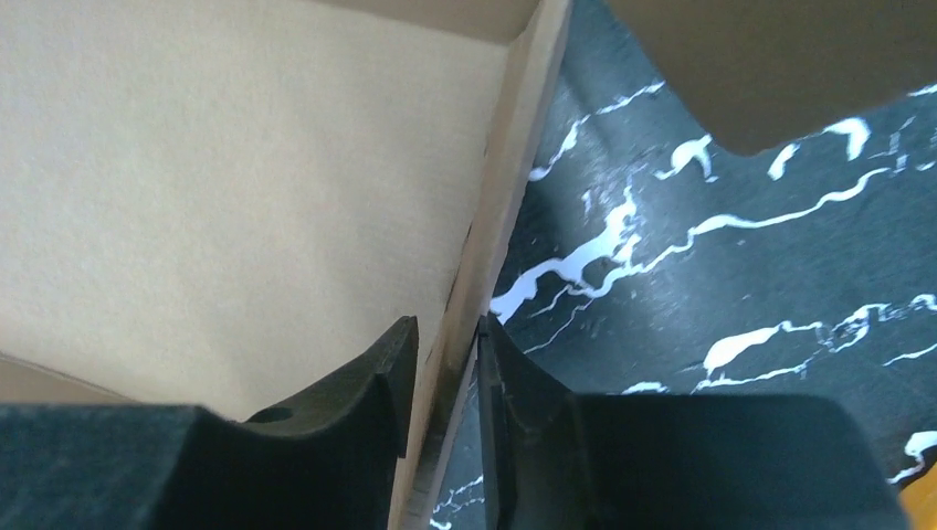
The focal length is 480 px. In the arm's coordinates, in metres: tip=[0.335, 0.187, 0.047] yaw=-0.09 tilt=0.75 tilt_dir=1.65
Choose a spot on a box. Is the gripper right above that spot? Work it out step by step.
Box: pixel (267, 149)
Where the gripper would land: (454, 312)
Gap right in the image ≈ -0.071 m
Gap up in the image ≈ 0.058 m
Image right, in the arm's axes = (cos(yaw), sin(yaw)) = (cos(-0.09), sin(-0.09)) = (0.996, -0.090)
Image up, in the arm's axes = (-sin(yaw), cos(yaw)) = (0.090, 0.996)
Move = gap right × image right + gap up × image up = -0.071 × (0.996, -0.090) + 0.058 × (0.090, 0.996) = (-0.065, 0.064) m
New position = tip + move = (0.335, 0.187) + (-0.065, 0.064) = (0.270, 0.251) m
Length of the move = √((-0.065)² + 0.064²) = 0.091 m
Lined up (within 0.02 m)? 0.091 ≥ 0.02, so no
